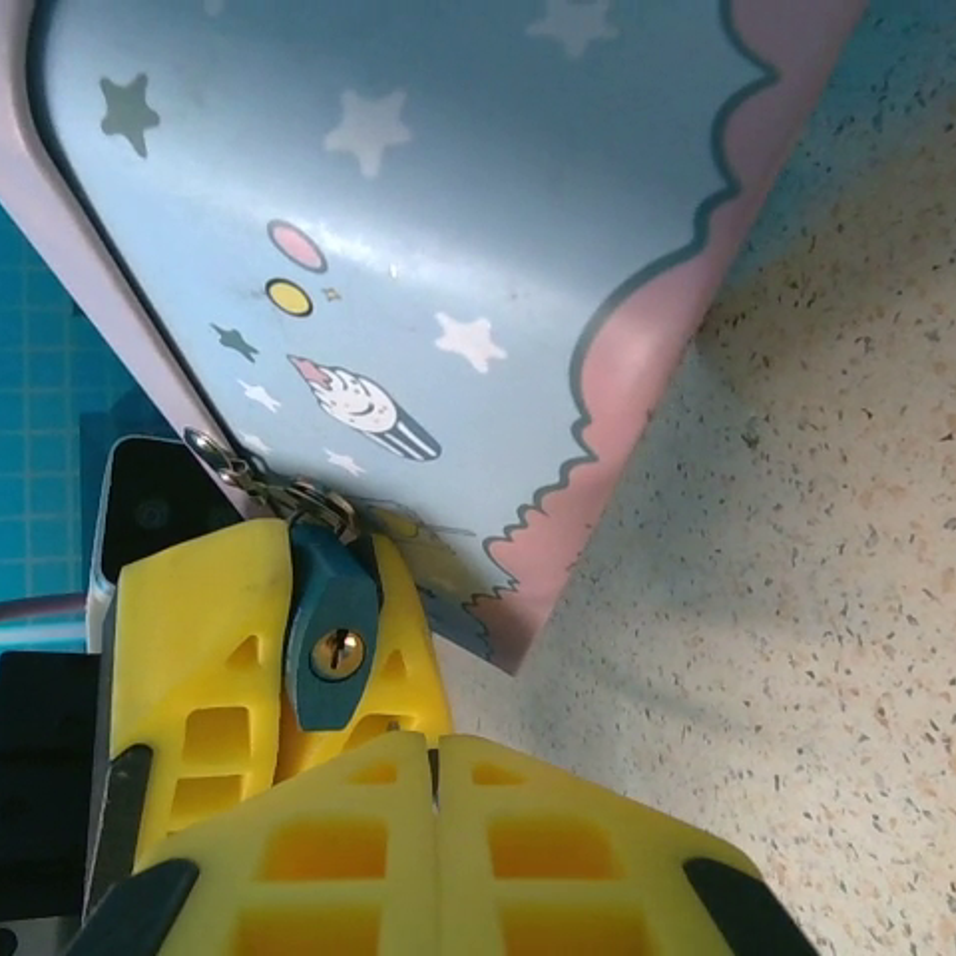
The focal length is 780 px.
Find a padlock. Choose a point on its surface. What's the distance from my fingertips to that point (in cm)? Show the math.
Where the fingertips would meet: at (438, 775), depth ≈ 9.3 cm
Padlock: at (327, 622), depth ≈ 11.2 cm
Forward = object depth - fingertip depth = 11.2 - 9.3 = 1.9 cm
Right of the fingertips ≈ -1.6 cm
Down from the fingertips ≈ -1.5 cm
Distance = √(forward² + right² + down²) = √(1.9² + (-1.6)² + (-1.5)²) = 2.9 cm
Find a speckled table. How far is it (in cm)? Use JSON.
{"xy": [863, 598], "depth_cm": 17.5}
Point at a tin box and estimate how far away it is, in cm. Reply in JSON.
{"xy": [484, 200], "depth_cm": 5.6}
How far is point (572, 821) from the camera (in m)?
0.071
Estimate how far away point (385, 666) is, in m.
0.123
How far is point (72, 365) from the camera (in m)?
0.696
